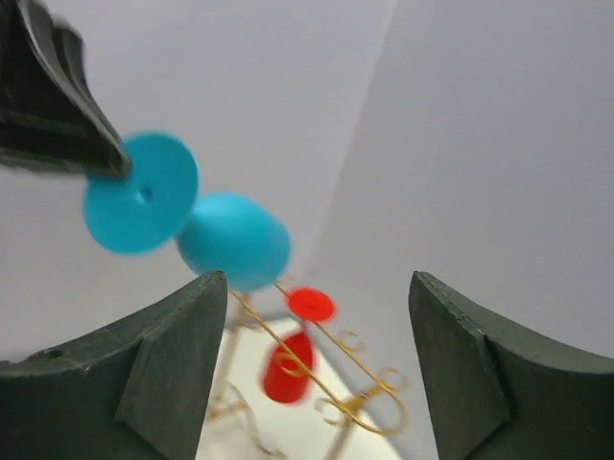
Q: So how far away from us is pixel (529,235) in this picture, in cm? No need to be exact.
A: about 62 centimetres
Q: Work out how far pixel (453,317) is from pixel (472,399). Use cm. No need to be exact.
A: about 2 centimetres
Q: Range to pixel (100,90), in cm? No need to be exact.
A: about 61 centimetres
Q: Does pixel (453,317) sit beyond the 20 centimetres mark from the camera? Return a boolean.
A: false
